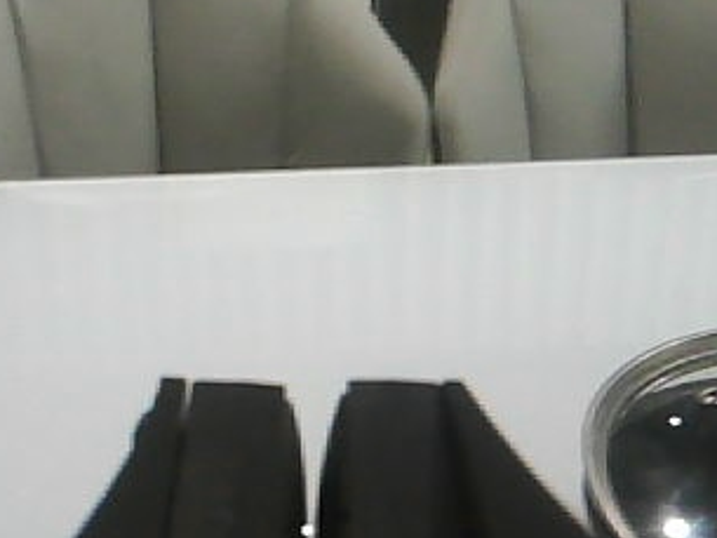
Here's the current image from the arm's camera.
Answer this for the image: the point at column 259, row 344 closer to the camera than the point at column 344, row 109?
yes

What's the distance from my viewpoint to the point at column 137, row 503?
95 millimetres

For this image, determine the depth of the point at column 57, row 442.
521 millimetres

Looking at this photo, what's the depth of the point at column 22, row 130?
1078 millimetres

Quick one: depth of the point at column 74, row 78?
1108 millimetres

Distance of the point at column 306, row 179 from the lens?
871 millimetres

